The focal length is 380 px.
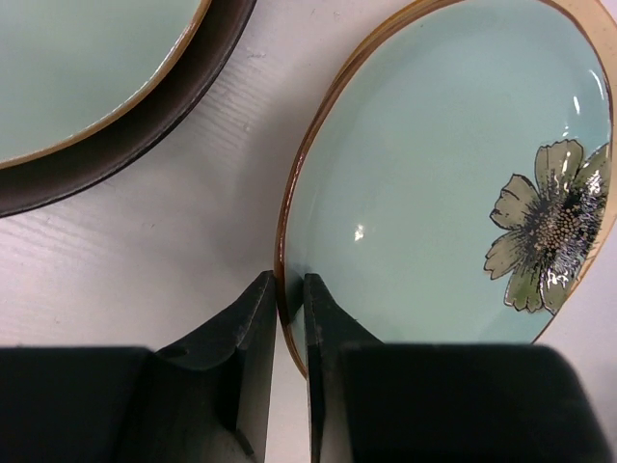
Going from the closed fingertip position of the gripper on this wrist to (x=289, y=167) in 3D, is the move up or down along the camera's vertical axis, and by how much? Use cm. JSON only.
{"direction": "up", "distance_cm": 4.9}

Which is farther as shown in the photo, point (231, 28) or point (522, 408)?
point (231, 28)

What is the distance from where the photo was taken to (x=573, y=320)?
0.28m

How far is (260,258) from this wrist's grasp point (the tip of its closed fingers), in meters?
0.04

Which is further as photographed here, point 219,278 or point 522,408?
point 219,278

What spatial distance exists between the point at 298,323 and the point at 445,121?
112 mm

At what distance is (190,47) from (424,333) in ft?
0.57

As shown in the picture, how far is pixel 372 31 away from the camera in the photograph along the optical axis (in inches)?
6.38

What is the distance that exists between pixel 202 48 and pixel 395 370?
120 mm

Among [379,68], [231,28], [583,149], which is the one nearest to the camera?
[231,28]

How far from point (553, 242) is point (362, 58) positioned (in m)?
0.15

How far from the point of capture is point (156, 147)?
0.15 m

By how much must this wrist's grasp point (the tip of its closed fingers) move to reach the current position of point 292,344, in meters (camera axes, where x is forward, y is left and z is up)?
(0.009, -0.001, -0.028)

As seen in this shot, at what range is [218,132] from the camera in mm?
156

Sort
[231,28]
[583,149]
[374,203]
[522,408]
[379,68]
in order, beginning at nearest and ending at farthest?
[522,408] < [231,28] < [379,68] < [374,203] < [583,149]

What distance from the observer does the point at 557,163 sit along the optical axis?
0.638ft

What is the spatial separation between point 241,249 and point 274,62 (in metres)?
0.08

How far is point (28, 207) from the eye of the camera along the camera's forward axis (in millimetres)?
117

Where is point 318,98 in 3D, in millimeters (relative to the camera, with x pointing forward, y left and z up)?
(165, -6, 61)

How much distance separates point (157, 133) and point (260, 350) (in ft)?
0.25

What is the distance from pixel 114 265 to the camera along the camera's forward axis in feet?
0.53

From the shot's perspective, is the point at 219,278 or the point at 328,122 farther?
the point at 219,278

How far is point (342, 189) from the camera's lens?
165mm

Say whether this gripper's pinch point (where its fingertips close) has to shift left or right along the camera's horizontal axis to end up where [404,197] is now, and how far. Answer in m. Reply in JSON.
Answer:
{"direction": "right", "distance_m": 0.052}

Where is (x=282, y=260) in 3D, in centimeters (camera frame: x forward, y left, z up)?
(14.9, 0.8, -0.9)

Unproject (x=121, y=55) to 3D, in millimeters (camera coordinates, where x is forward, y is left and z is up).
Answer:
(114, 56, 56)

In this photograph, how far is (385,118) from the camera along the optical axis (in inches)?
6.37
